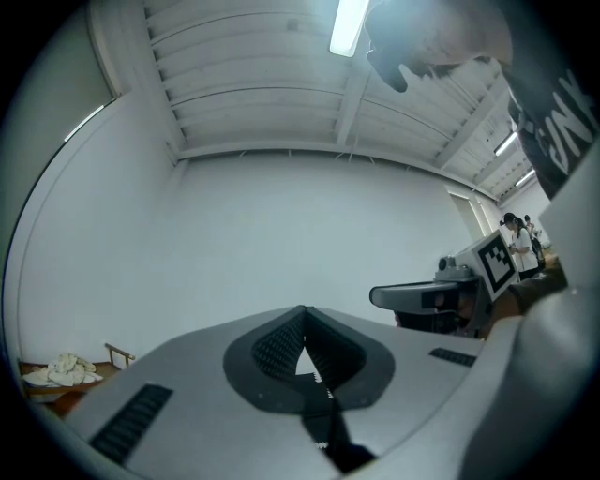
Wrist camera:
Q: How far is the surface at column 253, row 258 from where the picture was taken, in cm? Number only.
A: 90.5
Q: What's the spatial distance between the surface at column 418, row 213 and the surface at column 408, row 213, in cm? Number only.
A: 15.3
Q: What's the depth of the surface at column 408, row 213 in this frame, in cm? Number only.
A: 112.6
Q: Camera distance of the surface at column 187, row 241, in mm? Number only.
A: 894
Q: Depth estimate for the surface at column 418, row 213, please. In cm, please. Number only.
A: 114.3
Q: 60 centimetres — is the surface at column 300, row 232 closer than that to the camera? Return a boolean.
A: False
